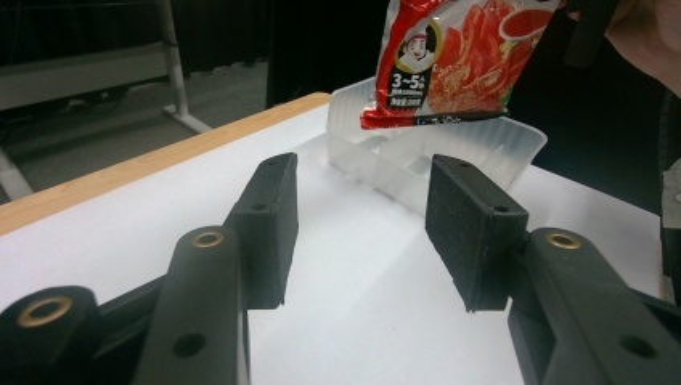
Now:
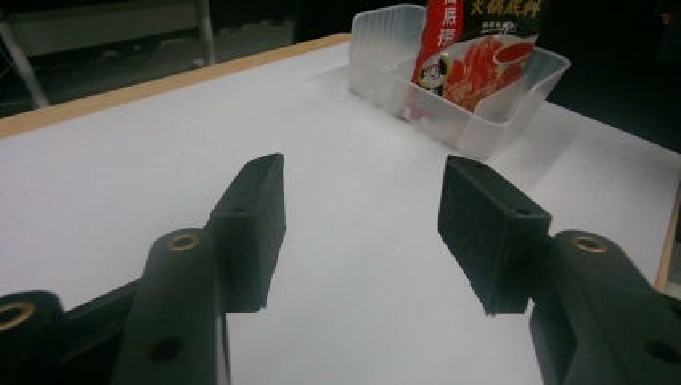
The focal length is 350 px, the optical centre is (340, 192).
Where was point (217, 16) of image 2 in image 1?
[188, 60]
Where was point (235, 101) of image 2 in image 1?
[212, 186]
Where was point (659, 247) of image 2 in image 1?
hidden
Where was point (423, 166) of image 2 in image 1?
[412, 250]
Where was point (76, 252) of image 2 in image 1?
out of view
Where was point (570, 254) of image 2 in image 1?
on the gripper
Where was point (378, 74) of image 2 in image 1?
[359, 152]
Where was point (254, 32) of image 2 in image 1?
[226, 75]
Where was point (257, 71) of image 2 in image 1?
[234, 146]
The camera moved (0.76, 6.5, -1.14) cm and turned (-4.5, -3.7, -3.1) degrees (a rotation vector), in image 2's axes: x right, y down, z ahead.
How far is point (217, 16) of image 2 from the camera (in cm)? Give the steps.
Match in image 1: (188, 60)
Lens distortion: small
Without the rotation = (188, 60) rotated by (4.5, 3.7, 3.1) degrees = (218, 24)
Shift in y = 24 - 16 = 8 px, too small to triangulate
Estimated depth ≈ 224.1 cm
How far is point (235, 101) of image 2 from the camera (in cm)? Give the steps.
Match in image 1: (212, 186)
Lens distortion: small
Without the rotation = (212, 186) rotated by (4.5, 3.7, 3.1) degrees = (238, 153)
Shift in y = 153 - 101 = 52 px
Pixels from centre = 153 - 192 = -39 px
Depth = (focal length * move down - pixels from centre * move ahead) / shift = (350 * 6.5 - (-39) * (-1.14)) / 52 = (2275 - 44.46) / 52 = 2230.54 / 52 = 42.9 cm
